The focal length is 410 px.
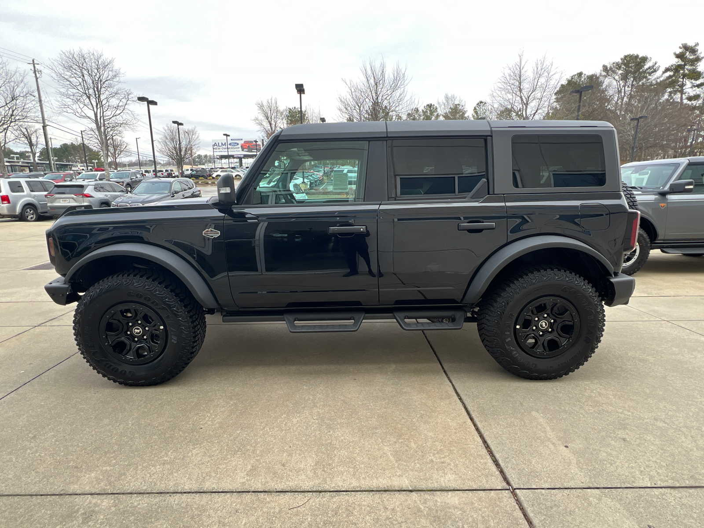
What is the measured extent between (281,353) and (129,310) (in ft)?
4.33

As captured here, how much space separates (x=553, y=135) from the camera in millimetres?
3004

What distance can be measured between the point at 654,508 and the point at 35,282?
7.83 meters

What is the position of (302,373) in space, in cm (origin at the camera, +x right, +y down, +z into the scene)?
(-41, 89, 335)

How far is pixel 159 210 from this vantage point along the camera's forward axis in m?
3.09

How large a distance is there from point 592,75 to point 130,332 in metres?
48.3

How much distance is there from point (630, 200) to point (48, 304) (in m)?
6.58

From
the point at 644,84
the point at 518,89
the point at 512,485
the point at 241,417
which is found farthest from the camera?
the point at 644,84

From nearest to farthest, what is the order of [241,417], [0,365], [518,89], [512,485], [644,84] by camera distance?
[512,485]
[241,417]
[0,365]
[518,89]
[644,84]

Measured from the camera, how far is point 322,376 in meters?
3.29

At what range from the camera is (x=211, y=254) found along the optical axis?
303 cm

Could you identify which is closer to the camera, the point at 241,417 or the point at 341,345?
the point at 241,417

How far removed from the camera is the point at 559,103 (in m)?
29.2

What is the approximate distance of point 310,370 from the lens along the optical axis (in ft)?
11.2

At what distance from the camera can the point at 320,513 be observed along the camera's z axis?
1909 mm

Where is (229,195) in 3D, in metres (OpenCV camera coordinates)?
(-0.88, -0.49, 2.95)

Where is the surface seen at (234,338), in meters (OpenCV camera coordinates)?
(-1.20, 0.76, 4.20)

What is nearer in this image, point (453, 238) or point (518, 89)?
point (453, 238)

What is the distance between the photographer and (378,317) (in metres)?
3.20

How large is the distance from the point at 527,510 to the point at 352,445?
37.2 inches

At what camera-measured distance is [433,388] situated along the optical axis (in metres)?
3.05

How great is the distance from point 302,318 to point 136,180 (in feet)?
102
